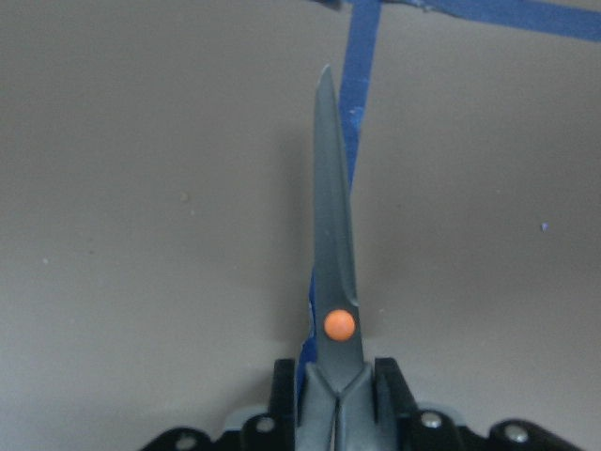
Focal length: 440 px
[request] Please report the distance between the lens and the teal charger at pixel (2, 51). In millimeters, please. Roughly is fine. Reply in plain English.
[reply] I don't see the teal charger anywhere in the frame.
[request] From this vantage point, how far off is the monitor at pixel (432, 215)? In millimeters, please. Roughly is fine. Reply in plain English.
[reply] This image doesn't seem to have a monitor in it.
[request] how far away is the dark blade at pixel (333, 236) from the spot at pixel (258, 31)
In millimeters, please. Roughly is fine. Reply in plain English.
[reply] Approximately 78 millimeters.
